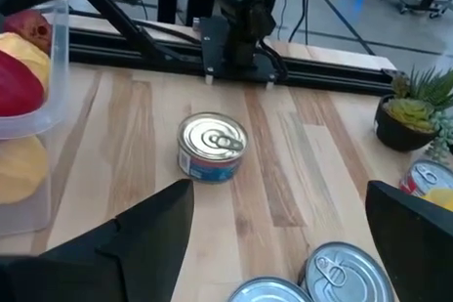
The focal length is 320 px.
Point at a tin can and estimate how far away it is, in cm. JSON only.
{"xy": [212, 134], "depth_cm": 38.3}
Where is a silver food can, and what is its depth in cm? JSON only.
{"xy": [429, 176], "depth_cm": 43.7}
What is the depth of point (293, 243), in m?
0.348
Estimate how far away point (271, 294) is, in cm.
27.2
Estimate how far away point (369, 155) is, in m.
0.492
